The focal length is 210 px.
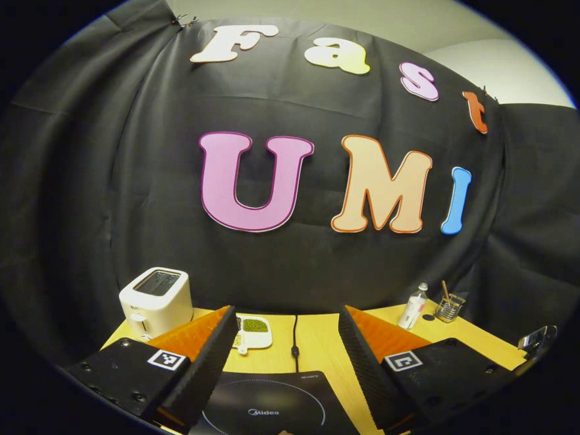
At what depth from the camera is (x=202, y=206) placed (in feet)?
1.724

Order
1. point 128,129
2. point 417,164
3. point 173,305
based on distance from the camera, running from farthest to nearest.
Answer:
point 417,164 → point 128,129 → point 173,305

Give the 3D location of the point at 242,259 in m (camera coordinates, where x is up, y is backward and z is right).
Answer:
(-0.133, -0.562, -0.131)

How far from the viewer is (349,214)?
56.2 centimetres

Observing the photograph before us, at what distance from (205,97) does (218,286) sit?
2.084ft

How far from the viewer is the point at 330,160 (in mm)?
541

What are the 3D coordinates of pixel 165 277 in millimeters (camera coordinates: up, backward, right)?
(-171, -439, -309)

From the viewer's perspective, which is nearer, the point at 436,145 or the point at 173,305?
the point at 173,305

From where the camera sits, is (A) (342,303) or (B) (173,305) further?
(A) (342,303)

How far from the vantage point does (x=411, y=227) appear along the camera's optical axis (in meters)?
0.603

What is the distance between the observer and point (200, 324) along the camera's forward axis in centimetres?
10.5

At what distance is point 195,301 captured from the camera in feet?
1.872

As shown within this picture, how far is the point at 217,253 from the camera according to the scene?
1.806 ft

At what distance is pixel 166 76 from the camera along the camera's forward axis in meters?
0.442

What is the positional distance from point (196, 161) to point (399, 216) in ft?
2.023

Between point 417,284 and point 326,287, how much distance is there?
0.393 metres

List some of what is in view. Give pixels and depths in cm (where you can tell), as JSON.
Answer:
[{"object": "pale wooden table", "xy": [316, 343], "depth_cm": 46.3}, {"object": "white toaster", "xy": [157, 294], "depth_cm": 34.2}, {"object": "small clear bottle", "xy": [413, 298]}, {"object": "black glass induction cooktop", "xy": [263, 409]}]

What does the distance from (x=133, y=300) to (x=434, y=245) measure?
2.974ft
